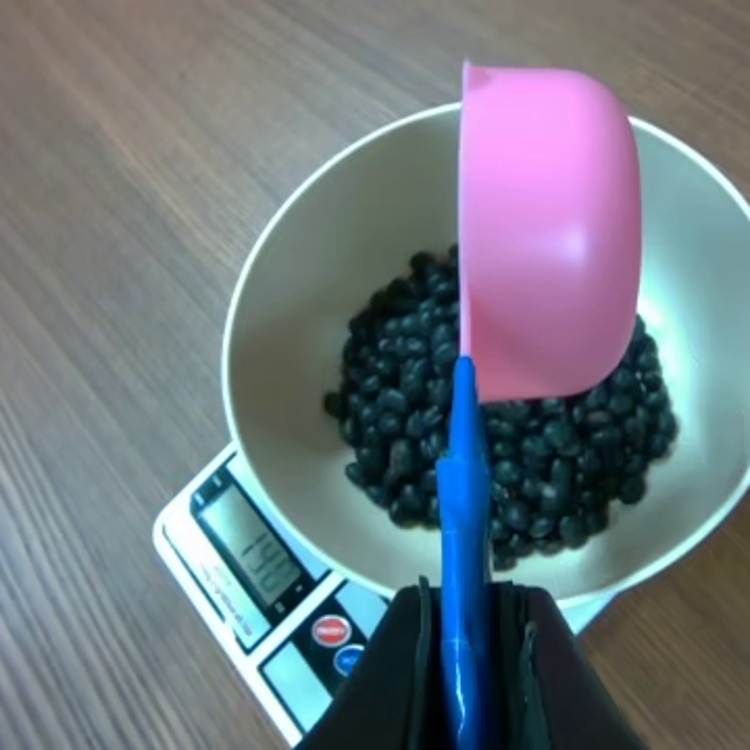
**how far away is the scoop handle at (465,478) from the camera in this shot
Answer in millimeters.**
89 mm

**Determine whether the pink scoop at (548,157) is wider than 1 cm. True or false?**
True

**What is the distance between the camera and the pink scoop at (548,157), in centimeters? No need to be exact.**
12 cm

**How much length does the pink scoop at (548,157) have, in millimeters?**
66 mm

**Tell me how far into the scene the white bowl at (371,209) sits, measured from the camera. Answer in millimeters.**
248 mm

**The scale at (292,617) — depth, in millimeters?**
258 mm

